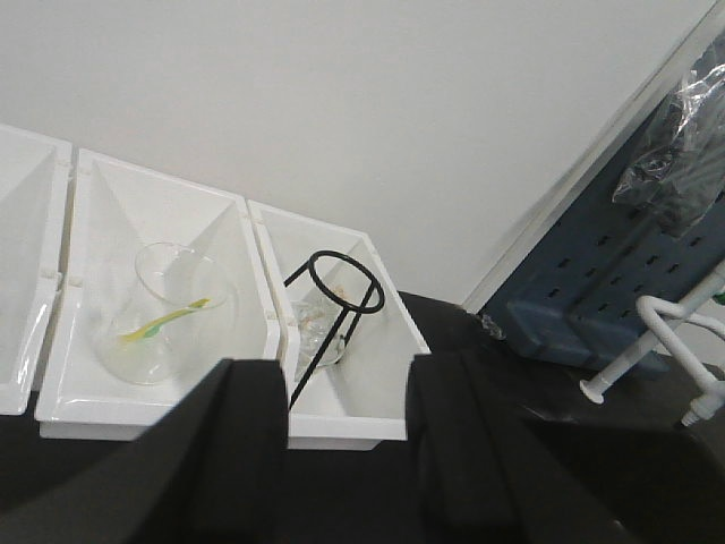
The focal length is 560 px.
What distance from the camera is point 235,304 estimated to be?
47.1 cm

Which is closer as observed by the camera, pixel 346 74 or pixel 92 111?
pixel 92 111

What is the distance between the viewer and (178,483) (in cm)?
7.2

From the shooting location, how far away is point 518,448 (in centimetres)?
8.5

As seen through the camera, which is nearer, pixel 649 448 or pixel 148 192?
pixel 148 192

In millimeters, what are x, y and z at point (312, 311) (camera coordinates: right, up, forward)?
(-37, -60, 547)

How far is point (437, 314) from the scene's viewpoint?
0.839 meters

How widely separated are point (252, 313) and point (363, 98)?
0.283 m

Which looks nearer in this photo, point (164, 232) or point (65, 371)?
point (65, 371)

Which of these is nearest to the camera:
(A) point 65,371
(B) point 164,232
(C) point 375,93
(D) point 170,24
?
(A) point 65,371

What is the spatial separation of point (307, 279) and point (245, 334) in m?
0.150

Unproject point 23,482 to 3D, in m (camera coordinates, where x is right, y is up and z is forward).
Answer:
(-0.210, -0.150, 0.364)

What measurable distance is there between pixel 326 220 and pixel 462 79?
23.0 centimetres

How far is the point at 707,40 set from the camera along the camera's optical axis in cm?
68.1

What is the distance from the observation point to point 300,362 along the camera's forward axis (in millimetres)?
517

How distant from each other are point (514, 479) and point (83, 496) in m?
0.055

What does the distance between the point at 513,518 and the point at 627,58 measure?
2.426 feet

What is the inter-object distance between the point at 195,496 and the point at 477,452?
0.133 feet

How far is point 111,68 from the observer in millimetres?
512

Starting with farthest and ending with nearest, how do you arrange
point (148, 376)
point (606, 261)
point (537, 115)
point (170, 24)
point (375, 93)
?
point (606, 261), point (537, 115), point (375, 93), point (170, 24), point (148, 376)

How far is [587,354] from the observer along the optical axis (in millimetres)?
891

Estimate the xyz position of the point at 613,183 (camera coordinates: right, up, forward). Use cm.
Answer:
(36.3, 9.2, 77.7)

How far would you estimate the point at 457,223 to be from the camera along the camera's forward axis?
778 millimetres
